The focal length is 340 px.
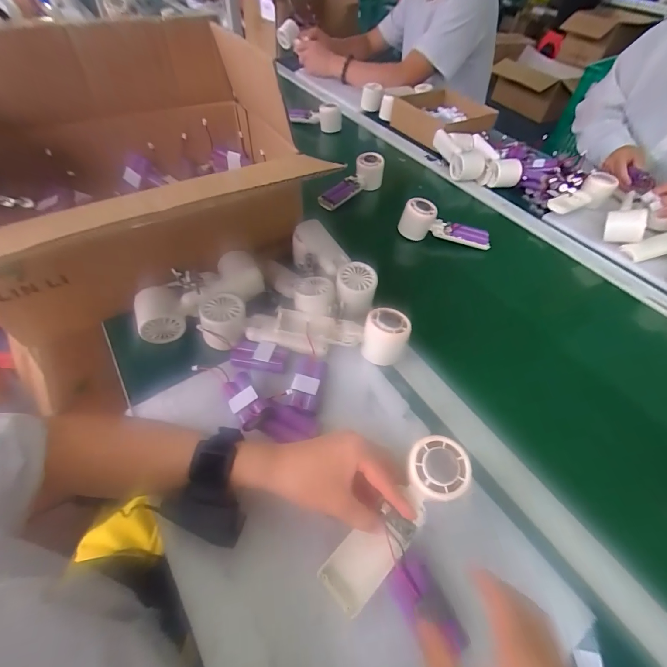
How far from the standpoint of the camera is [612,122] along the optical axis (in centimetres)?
81.9

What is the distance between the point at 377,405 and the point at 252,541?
0.189 m

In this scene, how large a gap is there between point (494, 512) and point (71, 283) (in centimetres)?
53.1

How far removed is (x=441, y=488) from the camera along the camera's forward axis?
11.84 inches

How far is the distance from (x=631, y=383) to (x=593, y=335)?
10.6 centimetres

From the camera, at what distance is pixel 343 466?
0.290 meters

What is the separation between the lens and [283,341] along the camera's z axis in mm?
424

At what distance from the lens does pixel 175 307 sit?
1.437 ft

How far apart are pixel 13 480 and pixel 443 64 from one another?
4.511 ft

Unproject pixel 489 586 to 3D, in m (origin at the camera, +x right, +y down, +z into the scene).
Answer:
(0.109, 0.177, 0.237)

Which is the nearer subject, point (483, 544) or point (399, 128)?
point (483, 544)

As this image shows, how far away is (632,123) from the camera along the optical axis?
0.812 m

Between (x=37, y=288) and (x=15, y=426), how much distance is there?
181 millimetres

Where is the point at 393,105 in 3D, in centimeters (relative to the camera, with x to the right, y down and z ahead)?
(16.0, -60.8, 90.7)

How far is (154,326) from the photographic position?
42.1 cm

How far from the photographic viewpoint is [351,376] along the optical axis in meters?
0.421

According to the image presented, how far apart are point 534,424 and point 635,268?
36.3cm

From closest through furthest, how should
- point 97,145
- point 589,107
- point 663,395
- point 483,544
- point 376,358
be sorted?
point 483,544 < point 376,358 < point 97,145 < point 663,395 < point 589,107

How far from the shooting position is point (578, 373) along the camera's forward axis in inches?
27.22

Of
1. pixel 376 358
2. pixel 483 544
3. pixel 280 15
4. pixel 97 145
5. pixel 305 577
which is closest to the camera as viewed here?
pixel 305 577

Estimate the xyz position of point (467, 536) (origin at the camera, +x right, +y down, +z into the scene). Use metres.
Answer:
(0.133, 0.201, 0.337)

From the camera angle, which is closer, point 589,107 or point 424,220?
point 424,220
